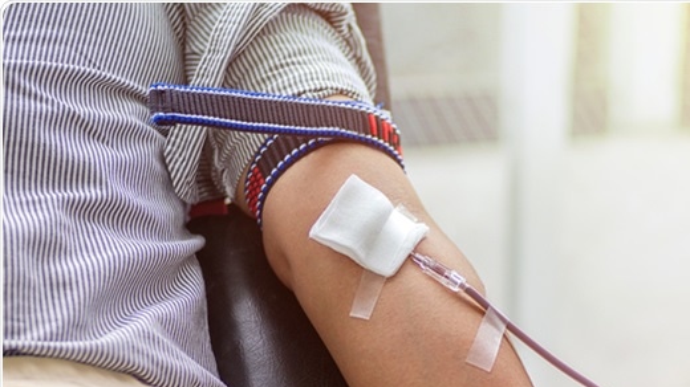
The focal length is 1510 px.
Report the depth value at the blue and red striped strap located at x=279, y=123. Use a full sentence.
In this image, the depth of the blue and red striped strap located at x=279, y=123 is roughly 87.7 cm.
